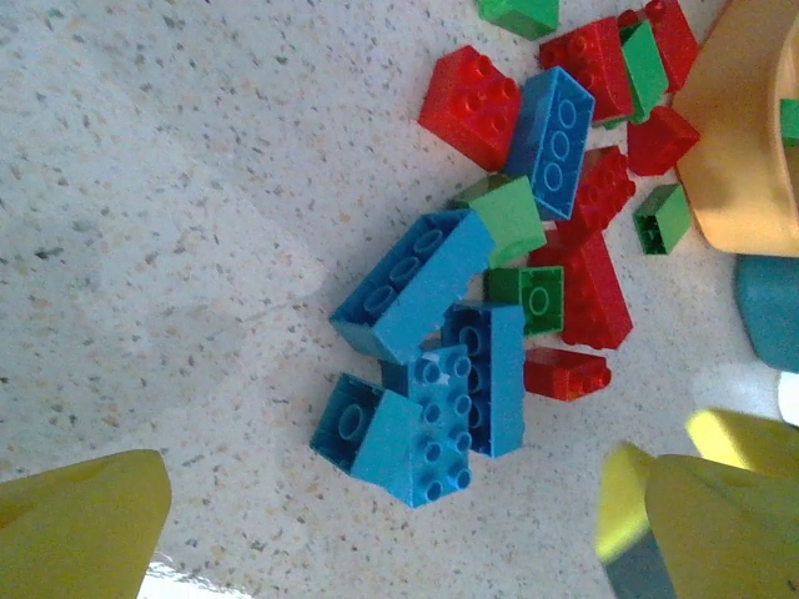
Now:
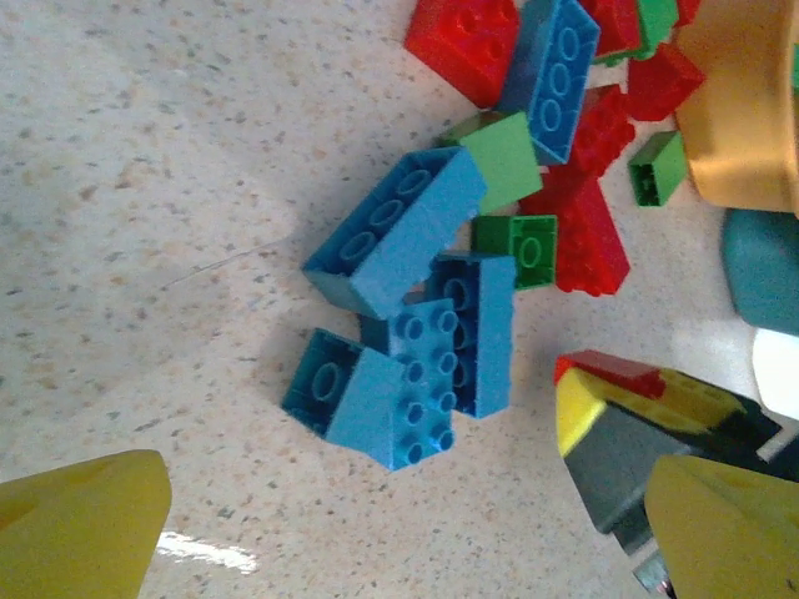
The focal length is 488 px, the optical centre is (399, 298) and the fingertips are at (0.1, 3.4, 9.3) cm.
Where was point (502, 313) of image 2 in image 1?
[513, 359]
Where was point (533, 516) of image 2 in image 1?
[554, 560]
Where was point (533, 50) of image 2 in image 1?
[534, 121]
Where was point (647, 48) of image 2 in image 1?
[641, 113]
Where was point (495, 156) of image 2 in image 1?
[502, 216]
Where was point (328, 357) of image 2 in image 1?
[353, 399]
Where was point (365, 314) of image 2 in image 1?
[386, 360]
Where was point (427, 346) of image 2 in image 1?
[443, 389]
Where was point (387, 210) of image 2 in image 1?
[405, 266]
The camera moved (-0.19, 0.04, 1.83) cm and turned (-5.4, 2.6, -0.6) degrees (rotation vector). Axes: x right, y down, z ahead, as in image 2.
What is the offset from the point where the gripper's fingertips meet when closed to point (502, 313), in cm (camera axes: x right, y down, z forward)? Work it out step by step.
Match in image 1: (513, 359)
Lens distortion: small
Corrected for the turn = (513, 359) rotated by (5.4, -2.6, 0.6) degrees = (489, 313)
Disparity in x = 489 − 502 = -13 px
Pixels from centre = 489 − 399 = 90 px
Depth = (focal length × move right − pixels from centre × move ahead) / disparity = (488 × (-0.19) − 90 × 1.83) / (-13) = (-92.72 − 164.7) / (-13) = -257.42 / (-13) = 19.8 cm
Right of the camera = (x − centre x) × depth / focal length = (502 − 399) × 19.8 / 488 = 4.2 cm
Down from the camera = (y − centre y) × depth / focal length = (313 − 298) × 19.8 / 488 = 0.6 cm
Offset = (right, down, depth) − fingertips = (4.2, 0.6, 19.8) − (0.1, 3.4, 9.3) = (4.1, -2.8, 10.5) cm
Between the fingers? no
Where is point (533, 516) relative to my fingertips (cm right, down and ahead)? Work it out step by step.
Match in image 1: (554, 560)
Lens distortion: small, but the shift is too small to rely on once the turn is undone
Depth ≈ 28.4 cm
Right of the camera ≈ 7.9 cm
Down from the camera ≈ 12.8 cm
Offset = (right, down, depth) − fingertips = (7.9, 12.8, 28.4) − (0.1, 3.4, 9.3) = (7.8, 9.4, 19.1) cm
Between the fingers? no
